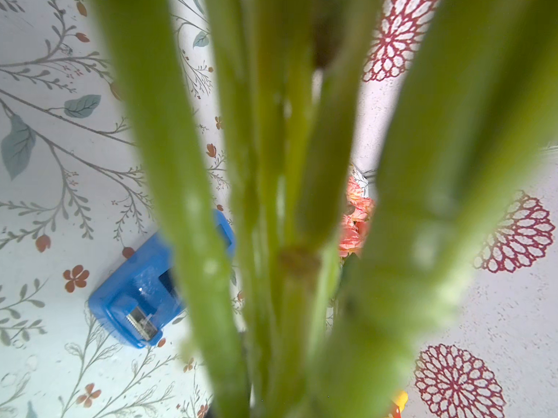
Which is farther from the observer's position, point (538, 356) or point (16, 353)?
point (538, 356)

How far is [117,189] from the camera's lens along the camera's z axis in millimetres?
186

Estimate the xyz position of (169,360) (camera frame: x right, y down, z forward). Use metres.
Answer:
(-0.094, 0.122, 0.205)

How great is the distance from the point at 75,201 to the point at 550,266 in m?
0.84

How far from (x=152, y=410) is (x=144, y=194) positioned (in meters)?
0.16

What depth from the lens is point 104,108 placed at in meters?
0.18

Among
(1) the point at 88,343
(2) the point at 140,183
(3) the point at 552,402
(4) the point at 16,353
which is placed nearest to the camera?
(4) the point at 16,353

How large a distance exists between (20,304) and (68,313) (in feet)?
0.08

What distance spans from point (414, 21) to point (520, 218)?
0.53 metres

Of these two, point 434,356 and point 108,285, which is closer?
point 108,285

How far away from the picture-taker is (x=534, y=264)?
58.2 cm

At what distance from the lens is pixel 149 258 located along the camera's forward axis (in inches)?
7.18

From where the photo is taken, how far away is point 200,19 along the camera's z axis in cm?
26.9

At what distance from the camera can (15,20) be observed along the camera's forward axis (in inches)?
5.77

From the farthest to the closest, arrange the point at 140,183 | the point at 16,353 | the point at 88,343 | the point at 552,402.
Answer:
the point at 552,402
the point at 140,183
the point at 88,343
the point at 16,353

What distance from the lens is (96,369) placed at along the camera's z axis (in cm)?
16.4

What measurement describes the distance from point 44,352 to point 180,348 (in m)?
0.09

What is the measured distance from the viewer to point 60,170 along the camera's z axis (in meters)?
0.16

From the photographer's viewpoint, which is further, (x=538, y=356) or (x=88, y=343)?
(x=538, y=356)

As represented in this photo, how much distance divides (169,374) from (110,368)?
5.0cm

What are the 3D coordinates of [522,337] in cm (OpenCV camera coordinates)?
(53.0, 26.2, 56.8)

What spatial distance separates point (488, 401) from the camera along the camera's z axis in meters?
0.58

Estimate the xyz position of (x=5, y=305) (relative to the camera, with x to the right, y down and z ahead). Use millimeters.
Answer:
(-159, 53, 132)
